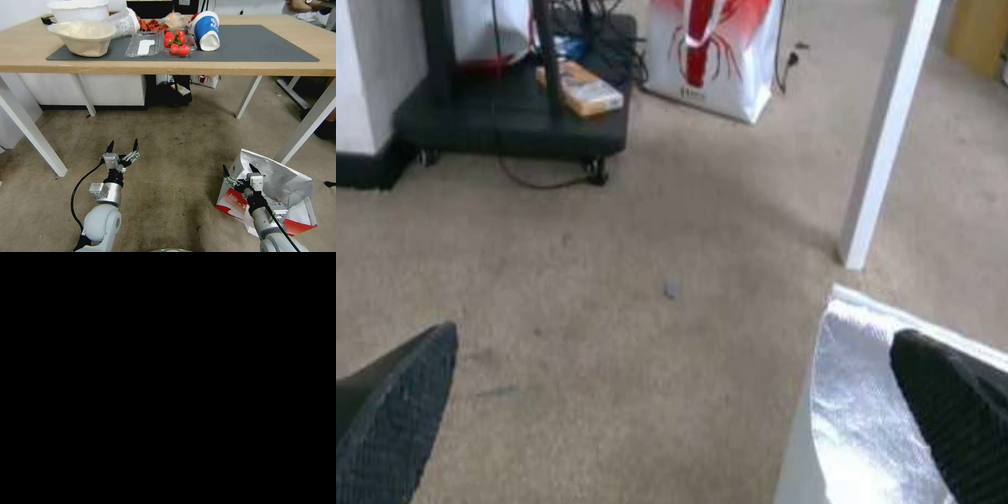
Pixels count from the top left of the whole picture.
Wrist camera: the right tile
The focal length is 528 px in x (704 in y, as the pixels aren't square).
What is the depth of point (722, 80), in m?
1.195
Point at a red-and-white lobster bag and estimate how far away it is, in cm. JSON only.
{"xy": [712, 22], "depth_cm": 114.2}
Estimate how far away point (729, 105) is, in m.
1.220
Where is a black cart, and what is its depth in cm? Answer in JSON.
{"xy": [517, 107], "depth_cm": 99.4}
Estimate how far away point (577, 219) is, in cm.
89.4
